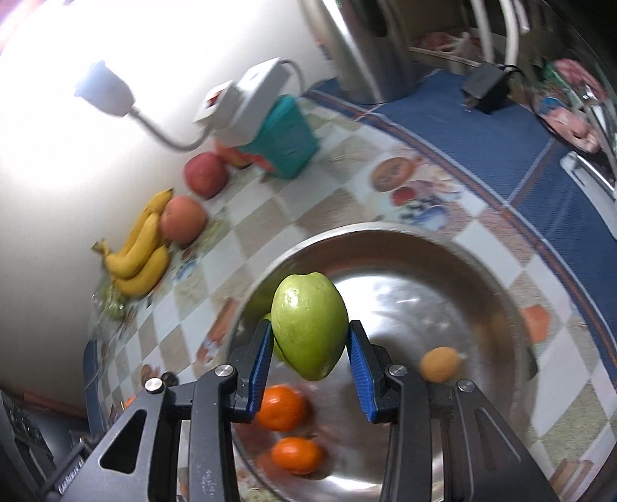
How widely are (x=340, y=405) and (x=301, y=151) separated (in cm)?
26.7

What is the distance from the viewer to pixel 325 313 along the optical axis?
0.338 feet

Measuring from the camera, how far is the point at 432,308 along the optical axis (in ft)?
0.511

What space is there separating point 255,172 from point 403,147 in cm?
20.9

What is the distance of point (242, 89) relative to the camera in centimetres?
18.7

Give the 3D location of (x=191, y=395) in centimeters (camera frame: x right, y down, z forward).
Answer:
(-4.0, 4.5, 6.6)

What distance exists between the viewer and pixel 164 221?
0.300 meters

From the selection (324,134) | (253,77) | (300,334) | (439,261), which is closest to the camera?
(300,334)

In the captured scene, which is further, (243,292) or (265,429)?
(243,292)

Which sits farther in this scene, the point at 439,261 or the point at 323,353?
the point at 439,261

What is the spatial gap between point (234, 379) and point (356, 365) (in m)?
0.051

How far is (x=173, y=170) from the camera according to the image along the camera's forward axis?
359 millimetres

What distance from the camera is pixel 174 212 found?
291 mm

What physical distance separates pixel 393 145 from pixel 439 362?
221 millimetres

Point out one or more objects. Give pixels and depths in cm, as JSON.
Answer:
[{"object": "round steel bowl", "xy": [482, 270], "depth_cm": 12.0}, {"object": "pointed green fruit", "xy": [309, 324], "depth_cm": 10.1}]

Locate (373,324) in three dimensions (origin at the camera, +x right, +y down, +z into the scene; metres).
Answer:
(0.051, 0.045, 0.174)

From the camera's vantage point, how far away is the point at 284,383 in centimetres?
18.6

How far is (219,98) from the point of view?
0.538ft
